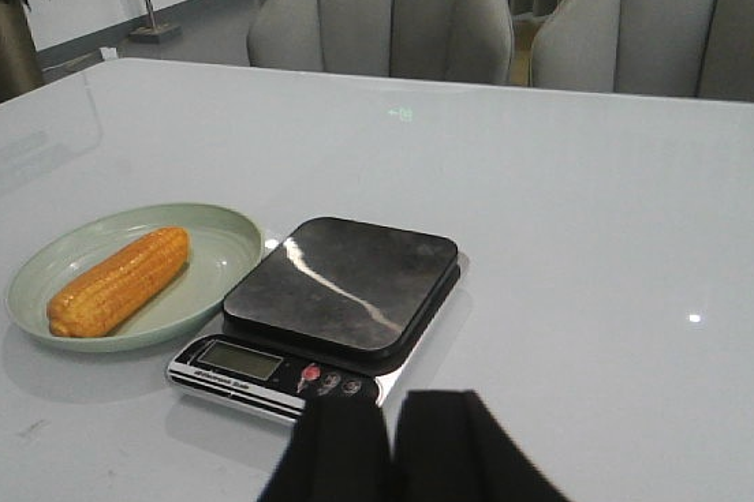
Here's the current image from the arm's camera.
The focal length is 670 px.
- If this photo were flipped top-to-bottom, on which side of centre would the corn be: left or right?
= left
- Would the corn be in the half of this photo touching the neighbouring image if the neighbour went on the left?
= yes
